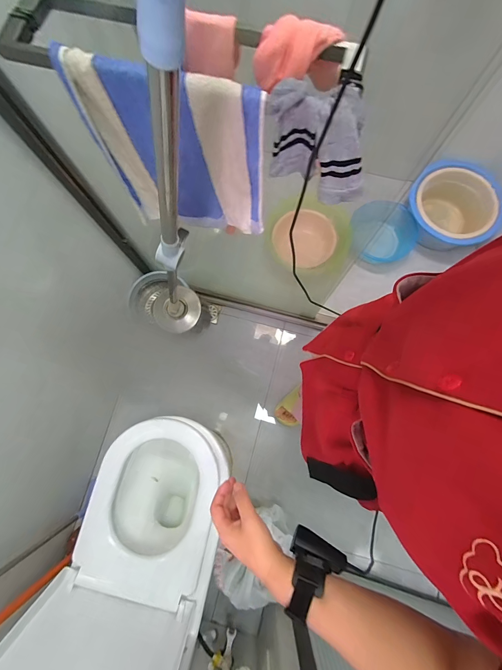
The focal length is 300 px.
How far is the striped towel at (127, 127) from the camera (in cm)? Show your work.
Edge pixels: (48, 52), (266, 100)
True span ≈ 37.5 cm
Span in pixels = √((266 - 48)² + (100 - 52)²) = 223 px
Distance from the camera = focal length · true span / span in pixels = 300 · 37.5 / 223 = 50.4 cm
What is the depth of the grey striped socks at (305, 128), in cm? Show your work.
Edge pixels: (332, 89), (332, 205)
True span ≈ 14.8 cm
Span in pixels = 205 - 89 = 116 px
Distance from the camera = focal length · true span / span in pixels = 300 · 14.8 / 116 = 38.3 cm
